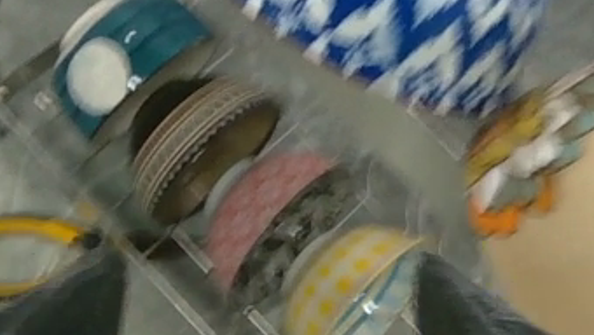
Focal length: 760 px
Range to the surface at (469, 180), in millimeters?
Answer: 204
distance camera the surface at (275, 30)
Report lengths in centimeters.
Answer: 17.6
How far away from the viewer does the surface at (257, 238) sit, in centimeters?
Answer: 44.1
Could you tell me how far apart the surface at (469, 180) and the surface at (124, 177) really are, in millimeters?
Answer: 406
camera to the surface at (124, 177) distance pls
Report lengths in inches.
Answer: 22.4
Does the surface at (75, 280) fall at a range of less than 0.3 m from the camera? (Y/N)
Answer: Y
